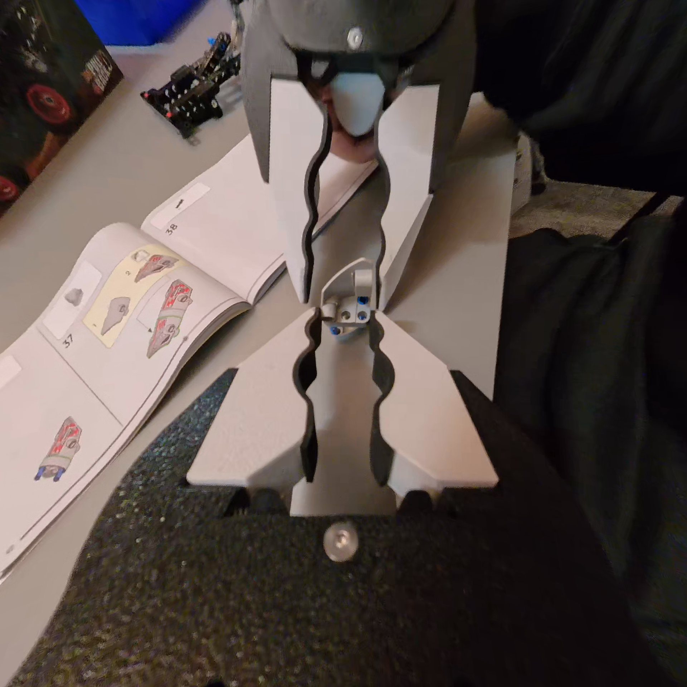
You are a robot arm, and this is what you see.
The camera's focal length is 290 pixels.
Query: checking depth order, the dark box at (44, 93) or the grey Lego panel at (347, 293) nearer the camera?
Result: The grey Lego panel is closer to the camera.
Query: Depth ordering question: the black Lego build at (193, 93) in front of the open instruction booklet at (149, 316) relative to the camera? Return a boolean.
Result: false
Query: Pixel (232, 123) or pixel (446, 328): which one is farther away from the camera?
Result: Pixel (232, 123) is deeper.
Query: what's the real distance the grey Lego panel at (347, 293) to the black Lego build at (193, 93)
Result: Approximately 0.269 metres.
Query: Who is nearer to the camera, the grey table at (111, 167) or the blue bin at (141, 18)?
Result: Pretty sure it's the grey table.
